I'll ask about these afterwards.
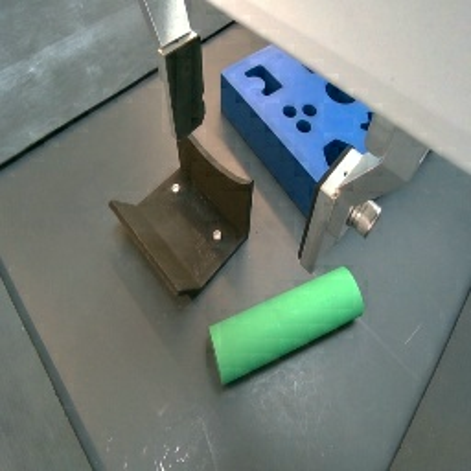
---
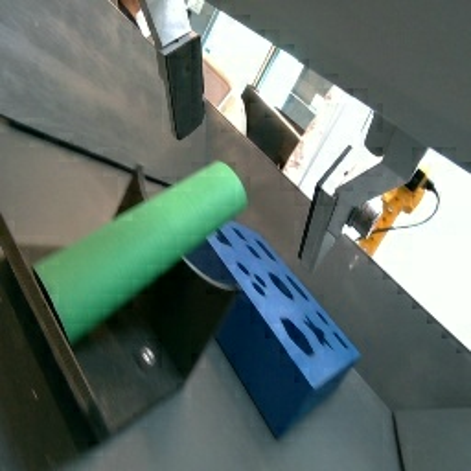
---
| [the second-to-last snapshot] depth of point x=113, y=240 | 340 mm |
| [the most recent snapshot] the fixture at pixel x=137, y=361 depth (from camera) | 194 mm |
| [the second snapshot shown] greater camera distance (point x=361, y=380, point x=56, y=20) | point x=361, y=380 |
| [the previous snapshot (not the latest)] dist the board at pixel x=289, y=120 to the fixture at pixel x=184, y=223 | 163 mm |
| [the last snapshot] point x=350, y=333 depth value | 553 mm |
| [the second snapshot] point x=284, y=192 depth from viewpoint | 639 mm |
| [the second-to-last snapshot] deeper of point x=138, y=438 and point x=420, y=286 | point x=420, y=286 |
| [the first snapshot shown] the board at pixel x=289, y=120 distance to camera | 361 mm |
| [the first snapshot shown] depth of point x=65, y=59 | 416 mm |
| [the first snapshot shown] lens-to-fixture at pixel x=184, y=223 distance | 344 mm |
